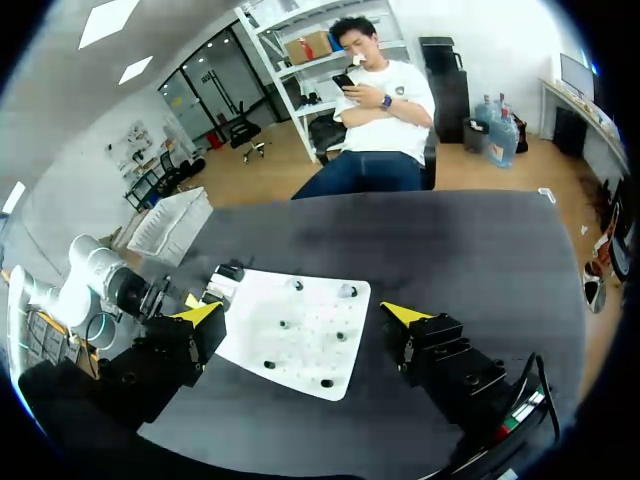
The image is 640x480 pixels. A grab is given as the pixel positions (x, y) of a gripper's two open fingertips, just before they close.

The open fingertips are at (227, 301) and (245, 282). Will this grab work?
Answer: No

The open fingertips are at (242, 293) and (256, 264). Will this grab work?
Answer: No

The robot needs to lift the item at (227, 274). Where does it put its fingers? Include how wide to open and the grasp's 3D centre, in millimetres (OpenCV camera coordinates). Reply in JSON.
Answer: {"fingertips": [[228, 285], [239, 266]], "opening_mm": 42, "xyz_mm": [-134, 77, 360]}

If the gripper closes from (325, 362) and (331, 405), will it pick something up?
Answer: No

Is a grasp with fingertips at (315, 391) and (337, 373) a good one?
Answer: Yes

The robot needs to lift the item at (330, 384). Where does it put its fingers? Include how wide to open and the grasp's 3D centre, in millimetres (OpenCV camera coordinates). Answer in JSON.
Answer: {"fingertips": [[316, 391], [338, 374]], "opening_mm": 33, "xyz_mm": [22, 171, 196]}

